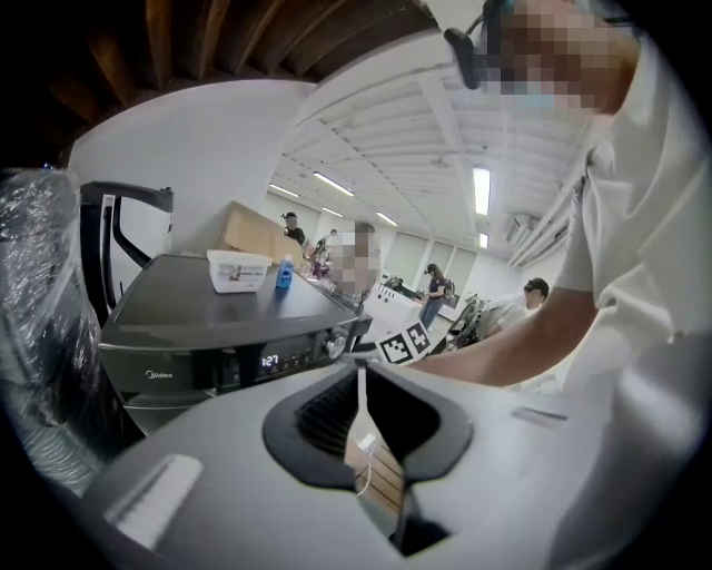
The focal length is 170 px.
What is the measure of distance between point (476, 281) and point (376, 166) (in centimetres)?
399.5

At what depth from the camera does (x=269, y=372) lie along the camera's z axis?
0.968 ft

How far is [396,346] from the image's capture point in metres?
0.29

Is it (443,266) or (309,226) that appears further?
(309,226)

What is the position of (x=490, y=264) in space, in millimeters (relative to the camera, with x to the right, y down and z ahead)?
(3748, -506, 4101)

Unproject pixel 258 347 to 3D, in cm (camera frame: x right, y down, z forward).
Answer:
(-18.4, 12.0, 26.7)

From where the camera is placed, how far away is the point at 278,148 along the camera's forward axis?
1289 mm

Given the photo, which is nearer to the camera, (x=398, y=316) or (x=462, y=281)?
(x=398, y=316)

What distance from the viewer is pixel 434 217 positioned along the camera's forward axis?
4.04m

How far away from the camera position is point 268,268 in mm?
685

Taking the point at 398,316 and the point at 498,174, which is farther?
the point at 398,316

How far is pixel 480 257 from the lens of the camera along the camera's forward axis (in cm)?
428.1

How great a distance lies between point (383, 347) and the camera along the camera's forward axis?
0.983 feet

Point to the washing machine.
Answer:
[199, 304]

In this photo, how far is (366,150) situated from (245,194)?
210.2cm

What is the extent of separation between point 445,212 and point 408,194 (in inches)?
37.21

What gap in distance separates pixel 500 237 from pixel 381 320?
137.20 inches

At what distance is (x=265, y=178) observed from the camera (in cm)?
134.3
